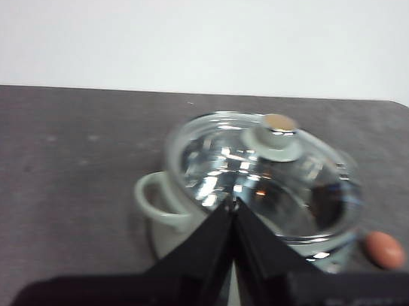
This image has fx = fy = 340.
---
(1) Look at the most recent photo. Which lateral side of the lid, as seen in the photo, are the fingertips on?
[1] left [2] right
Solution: 1
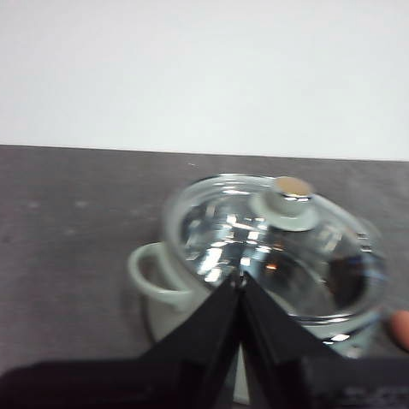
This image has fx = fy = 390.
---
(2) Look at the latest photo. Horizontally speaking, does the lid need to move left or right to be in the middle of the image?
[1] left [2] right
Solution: 1
